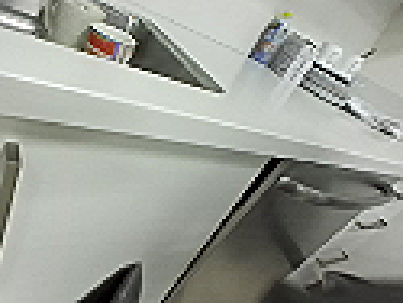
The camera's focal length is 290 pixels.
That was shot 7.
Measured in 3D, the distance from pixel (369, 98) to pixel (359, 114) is 31.6 cm.
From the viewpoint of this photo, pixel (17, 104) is 24.3 cm away.
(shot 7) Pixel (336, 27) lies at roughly 135.7 cm from the camera.
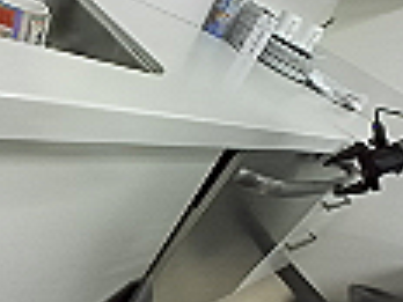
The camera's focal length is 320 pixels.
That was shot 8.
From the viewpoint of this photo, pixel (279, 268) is 162.5 cm away.
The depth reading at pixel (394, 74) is 137.9 cm.
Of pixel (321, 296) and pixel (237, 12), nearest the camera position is pixel (237, 12).
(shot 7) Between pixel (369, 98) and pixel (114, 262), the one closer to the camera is pixel (114, 262).
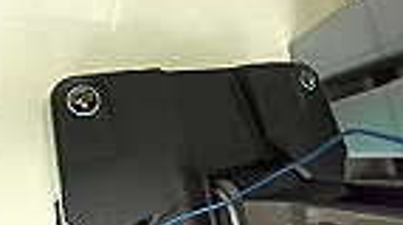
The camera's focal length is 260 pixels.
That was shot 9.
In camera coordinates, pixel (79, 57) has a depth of 72.5 cm.
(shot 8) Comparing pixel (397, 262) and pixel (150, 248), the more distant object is pixel (397, 262).
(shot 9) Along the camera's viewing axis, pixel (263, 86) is 60.3 cm out.
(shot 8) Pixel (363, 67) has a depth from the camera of 145.9 cm.
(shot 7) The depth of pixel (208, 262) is 71.4 cm.
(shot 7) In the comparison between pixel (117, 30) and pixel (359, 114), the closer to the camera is pixel (117, 30).
